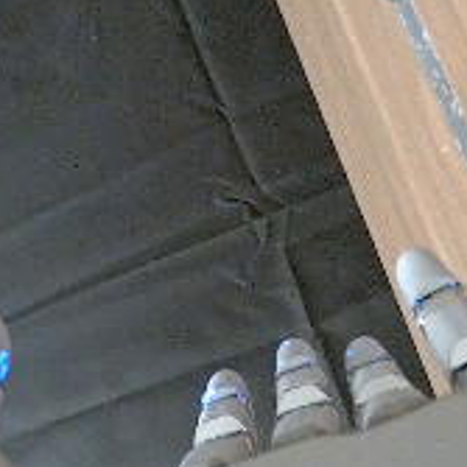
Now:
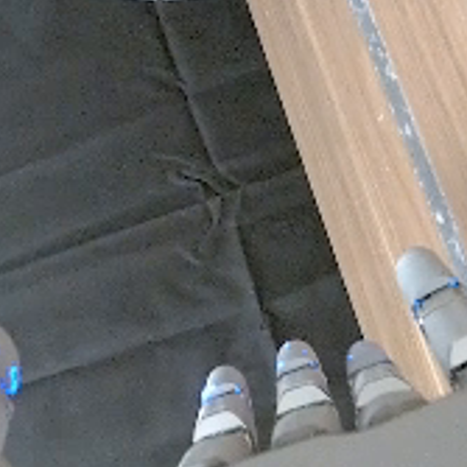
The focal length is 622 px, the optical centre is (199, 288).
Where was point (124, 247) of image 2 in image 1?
[173, 273]
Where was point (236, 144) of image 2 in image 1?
[280, 164]
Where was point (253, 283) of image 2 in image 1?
[303, 303]
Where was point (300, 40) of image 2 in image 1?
[349, 67]
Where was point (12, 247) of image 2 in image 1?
[64, 278]
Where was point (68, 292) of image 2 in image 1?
[120, 320]
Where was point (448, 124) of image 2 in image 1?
out of view
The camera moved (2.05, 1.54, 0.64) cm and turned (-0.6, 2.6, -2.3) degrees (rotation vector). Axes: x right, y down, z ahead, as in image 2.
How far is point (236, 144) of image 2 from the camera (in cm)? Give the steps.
Match in image 1: (280, 164)
Lens distortion: small, but non-square pixels can throw off triangulation
Depth ~ 60.4 cm
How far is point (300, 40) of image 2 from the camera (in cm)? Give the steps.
Match in image 1: (349, 67)
Lens distortion: small, but non-square pixels can throw off triangulation
Depth ~ 42.0 cm
